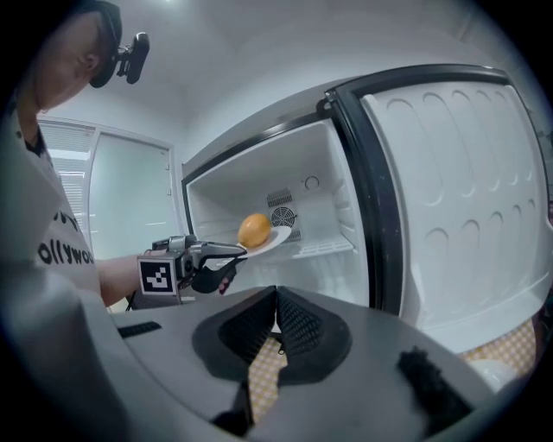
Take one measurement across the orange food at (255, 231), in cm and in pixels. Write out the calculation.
True size ≈ 6.0 cm
Edge pixels: (241, 224), (267, 237)
Size in the image = sqrt((267 - 241)^2 + (237 - 224)^2) = 29 px
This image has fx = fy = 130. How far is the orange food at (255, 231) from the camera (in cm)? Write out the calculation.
Depth = focal length * true size / size in the image = 130 * 6.0 / 29 = 26.9 cm
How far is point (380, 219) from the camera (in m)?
0.131
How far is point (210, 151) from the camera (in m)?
1.403
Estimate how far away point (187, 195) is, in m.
0.310
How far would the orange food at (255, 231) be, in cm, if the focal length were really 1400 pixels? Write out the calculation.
Depth = focal length * true size / size in the image = 1400 * 6.0 / 29 = 289.7 cm
